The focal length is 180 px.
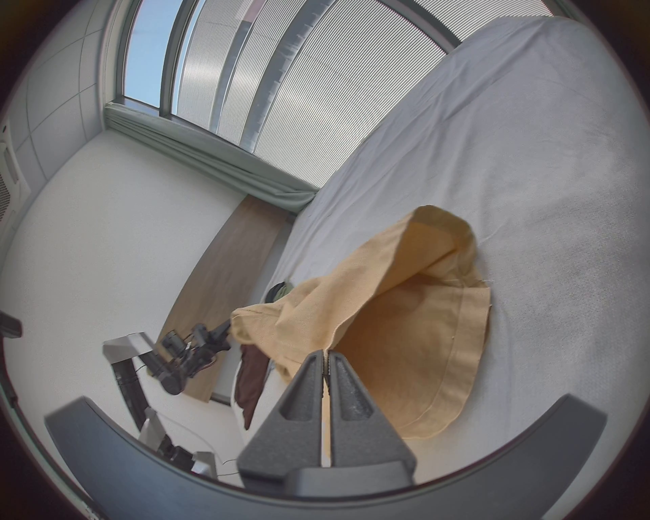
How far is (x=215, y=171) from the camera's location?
1163 mm

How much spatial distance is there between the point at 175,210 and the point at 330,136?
123.6cm

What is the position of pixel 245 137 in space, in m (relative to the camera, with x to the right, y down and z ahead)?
(-0.588, -0.912, 1.075)

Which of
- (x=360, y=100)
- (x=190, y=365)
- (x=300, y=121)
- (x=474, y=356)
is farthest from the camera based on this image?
(x=300, y=121)

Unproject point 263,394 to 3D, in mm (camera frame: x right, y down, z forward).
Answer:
(-175, 383, 410)

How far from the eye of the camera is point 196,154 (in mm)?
1058

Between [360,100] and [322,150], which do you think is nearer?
[360,100]

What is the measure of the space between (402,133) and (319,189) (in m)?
0.942

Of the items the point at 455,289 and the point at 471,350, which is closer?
the point at 471,350

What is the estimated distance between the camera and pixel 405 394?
4.91 inches

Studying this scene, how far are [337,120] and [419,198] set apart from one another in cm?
104.0

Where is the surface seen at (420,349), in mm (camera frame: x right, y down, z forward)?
(87, 81, 136)

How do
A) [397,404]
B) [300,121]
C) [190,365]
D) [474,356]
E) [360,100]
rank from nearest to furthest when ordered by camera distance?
1. [474,356]
2. [397,404]
3. [190,365]
4. [360,100]
5. [300,121]

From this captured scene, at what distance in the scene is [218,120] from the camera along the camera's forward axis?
0.974m

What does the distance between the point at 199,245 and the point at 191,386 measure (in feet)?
2.894

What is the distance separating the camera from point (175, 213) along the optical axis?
102.7cm

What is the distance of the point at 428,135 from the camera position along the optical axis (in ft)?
0.974

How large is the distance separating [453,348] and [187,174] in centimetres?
189.1

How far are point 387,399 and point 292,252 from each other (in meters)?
0.839

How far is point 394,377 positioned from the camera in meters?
0.142

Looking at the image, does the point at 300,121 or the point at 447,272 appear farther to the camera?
the point at 300,121

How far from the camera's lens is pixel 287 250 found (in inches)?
43.08

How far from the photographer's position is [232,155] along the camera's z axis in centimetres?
108.1
